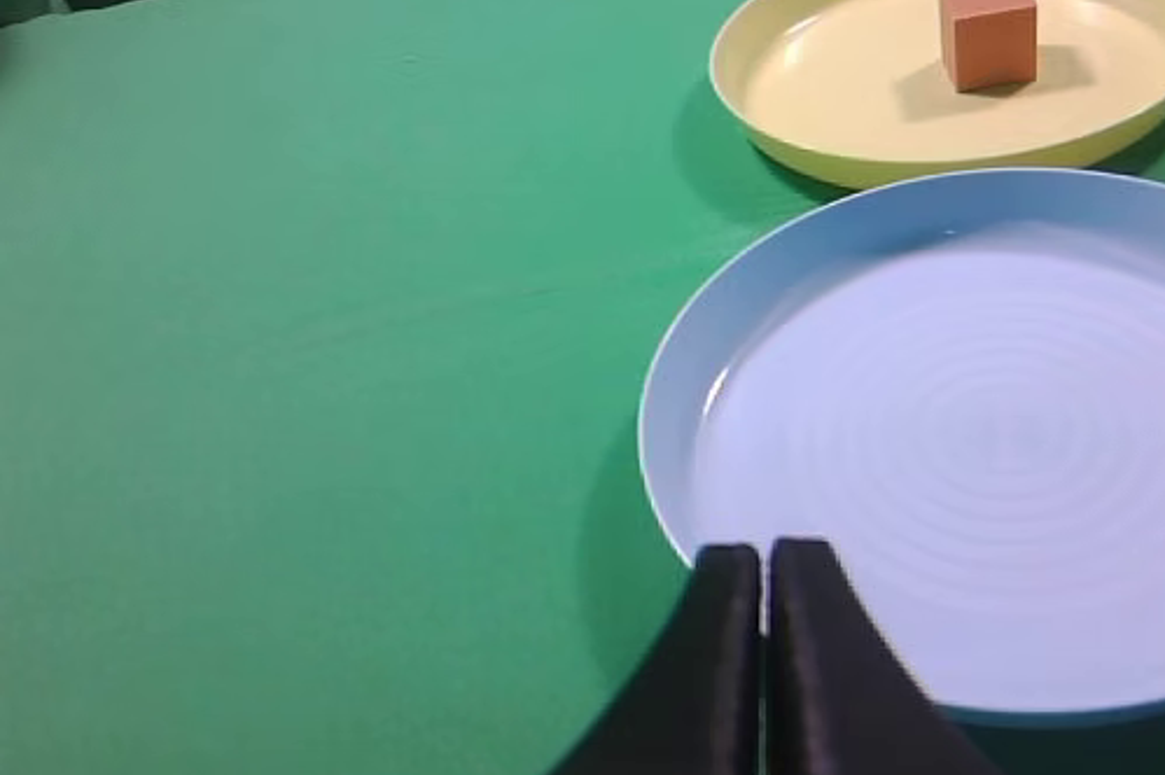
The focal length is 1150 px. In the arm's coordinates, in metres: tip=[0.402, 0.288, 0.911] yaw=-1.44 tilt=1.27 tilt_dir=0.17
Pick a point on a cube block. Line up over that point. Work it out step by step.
Cube block: pixel (986, 31)
Going straight down, the gripper lands: below the picture
Offset right in the picture ≈ 0.076 m
Offset up in the picture ≈ 0.351 m
Picture right, in the arm's axes = (cos(yaw), sin(yaw)) = (cos(-1.44), sin(-1.44)) = (0.130, -0.991)
Picture up, in the arm's axes = (-sin(yaw), cos(yaw)) = (0.991, 0.130)
Move = offset right × picture right + offset up × picture up = 0.076 × (0.130, -0.991) + 0.351 × (0.991, 0.130) = (0.358, -0.030) m
Goal = tip + move = (0.402, 0.288) + (0.358, -0.030) = (0.760, 0.258) m
Length of the move = √(0.358² + (-0.030)²) = 0.359 m
Lined up to begin with (within 0.02 m)? 0.359 ≥ 0.02, so no
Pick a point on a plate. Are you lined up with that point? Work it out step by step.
Plate: pixel (818, 68)
Going straight down, the gripper lands: below the picture
Offset right in the picture ≈ 0.010 m
Offset up in the picture ≈ 0.382 m
Picture right, in the arm's axes = (cos(yaw), sin(yaw)) = (cos(-1.44), sin(-1.44)) = (0.130, -0.991)
Picture up, in the arm's axes = (-sin(yaw), cos(yaw)) = (0.991, 0.130)
Move = offset right × picture right + offset up × picture up = 0.010 × (0.130, -0.991) + 0.382 × (0.991, 0.130) = (0.380, 0.040) m
Goal = tip + move = (0.402, 0.288) + (0.380, 0.040) = (0.782, 0.328) m
Length of the move = √(0.380² + 0.040²) = 0.382 m
Lined up (within 0.02 m)? 0.382 ≥ 0.02, so no
